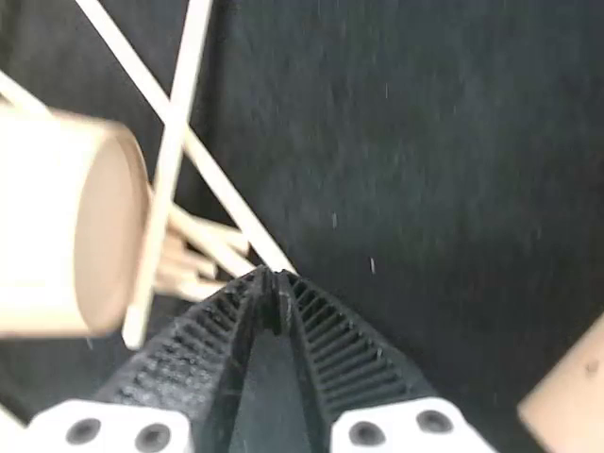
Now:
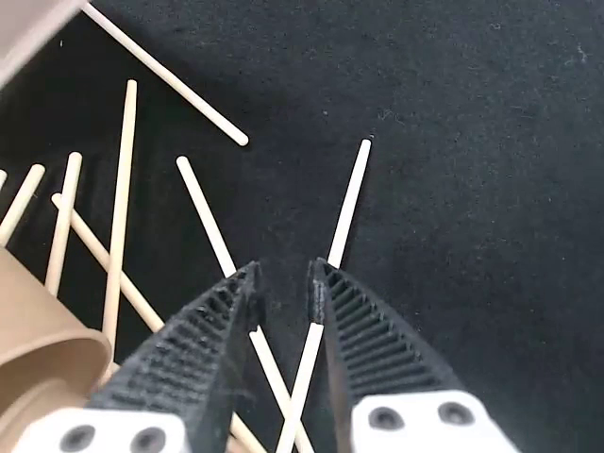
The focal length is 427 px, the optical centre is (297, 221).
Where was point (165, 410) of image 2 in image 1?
on the gripper
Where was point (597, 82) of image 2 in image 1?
out of view
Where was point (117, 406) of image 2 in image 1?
on the gripper
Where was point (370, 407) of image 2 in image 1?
on the gripper
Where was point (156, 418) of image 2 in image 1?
on the gripper
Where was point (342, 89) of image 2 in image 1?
out of view
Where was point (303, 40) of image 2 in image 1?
out of view
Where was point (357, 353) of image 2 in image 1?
on the gripper
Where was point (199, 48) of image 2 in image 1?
out of view
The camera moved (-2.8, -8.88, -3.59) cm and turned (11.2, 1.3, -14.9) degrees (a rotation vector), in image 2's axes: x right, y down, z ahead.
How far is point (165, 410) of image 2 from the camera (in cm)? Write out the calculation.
Match in image 1: it moves with the camera, so can't triangulate
Depth by eye ~ 8.1 cm
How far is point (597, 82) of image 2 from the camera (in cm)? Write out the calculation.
Match in image 1: out of view, so can't triangulate
Depth by eye ~ 22.3 cm
